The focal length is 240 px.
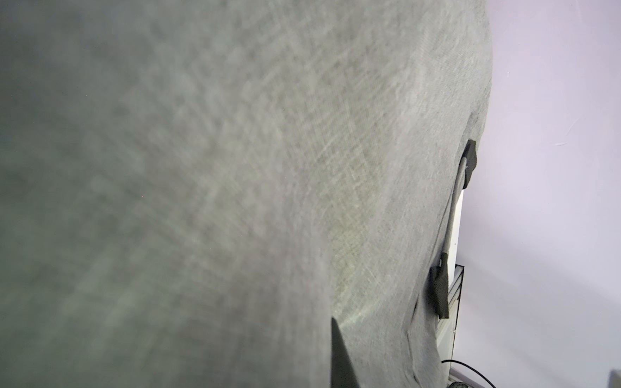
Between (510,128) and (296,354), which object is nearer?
(296,354)

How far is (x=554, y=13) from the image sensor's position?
1.170 ft

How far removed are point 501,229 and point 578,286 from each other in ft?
0.454

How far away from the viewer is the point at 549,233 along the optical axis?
1.355ft

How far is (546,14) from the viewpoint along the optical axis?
0.363 m

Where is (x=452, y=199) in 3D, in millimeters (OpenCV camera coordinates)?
(156, 6, 259)

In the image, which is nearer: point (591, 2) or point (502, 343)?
point (591, 2)

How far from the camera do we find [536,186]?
0.407m

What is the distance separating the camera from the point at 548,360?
1.516ft

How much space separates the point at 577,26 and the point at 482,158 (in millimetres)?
205

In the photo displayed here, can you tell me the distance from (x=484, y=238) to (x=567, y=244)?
0.378 ft

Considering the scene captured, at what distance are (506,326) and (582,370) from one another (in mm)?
120

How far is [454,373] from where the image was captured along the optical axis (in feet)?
1.910

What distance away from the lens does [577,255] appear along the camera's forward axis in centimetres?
39.8

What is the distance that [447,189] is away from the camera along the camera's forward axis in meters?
0.224

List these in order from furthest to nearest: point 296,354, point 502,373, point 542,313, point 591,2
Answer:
point 502,373
point 542,313
point 591,2
point 296,354

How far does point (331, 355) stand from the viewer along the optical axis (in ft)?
0.243

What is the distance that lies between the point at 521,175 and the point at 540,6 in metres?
0.246

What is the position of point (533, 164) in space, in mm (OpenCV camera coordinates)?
(383, -48, 403)

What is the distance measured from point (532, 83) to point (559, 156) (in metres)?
0.121

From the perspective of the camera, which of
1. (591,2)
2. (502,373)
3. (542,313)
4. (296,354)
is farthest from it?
(502,373)

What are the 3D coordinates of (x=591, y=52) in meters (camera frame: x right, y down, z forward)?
(0.408, -0.192, 0.341)

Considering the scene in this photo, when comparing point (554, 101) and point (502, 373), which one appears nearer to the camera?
point (554, 101)
